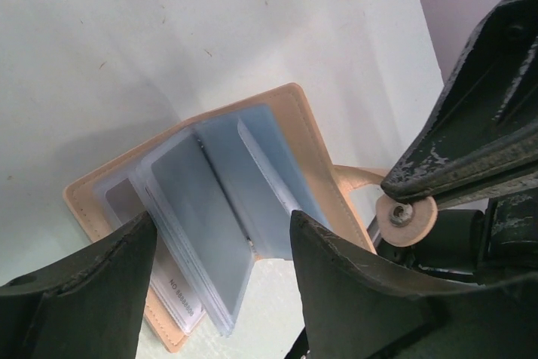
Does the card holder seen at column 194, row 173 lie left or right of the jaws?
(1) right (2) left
2
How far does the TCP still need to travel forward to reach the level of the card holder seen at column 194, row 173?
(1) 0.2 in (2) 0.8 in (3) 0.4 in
2
